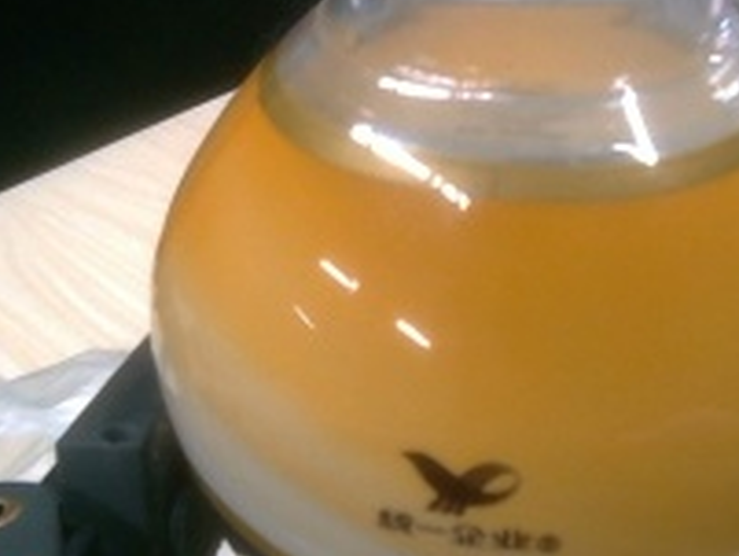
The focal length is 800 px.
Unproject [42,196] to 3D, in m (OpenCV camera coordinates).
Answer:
(-0.231, -0.057, 0.579)

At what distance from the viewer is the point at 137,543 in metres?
0.07

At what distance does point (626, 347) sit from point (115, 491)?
0.04 meters

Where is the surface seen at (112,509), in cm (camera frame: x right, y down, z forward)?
(-2.2, 2.0, 7.0)

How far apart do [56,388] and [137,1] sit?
1.24 meters

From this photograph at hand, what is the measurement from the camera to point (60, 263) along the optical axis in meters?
0.52

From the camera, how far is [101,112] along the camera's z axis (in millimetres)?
1385

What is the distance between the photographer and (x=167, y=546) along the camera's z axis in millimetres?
74

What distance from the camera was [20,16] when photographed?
1.20m

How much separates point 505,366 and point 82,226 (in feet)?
1.76

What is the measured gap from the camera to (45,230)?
1.798 ft

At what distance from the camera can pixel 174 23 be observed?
4.744 ft

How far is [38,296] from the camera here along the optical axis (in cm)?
49.5

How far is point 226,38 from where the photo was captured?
5.123ft

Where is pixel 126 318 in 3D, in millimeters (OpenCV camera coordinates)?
(-142, 24, 477)

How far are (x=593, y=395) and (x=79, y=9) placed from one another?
137.1 cm
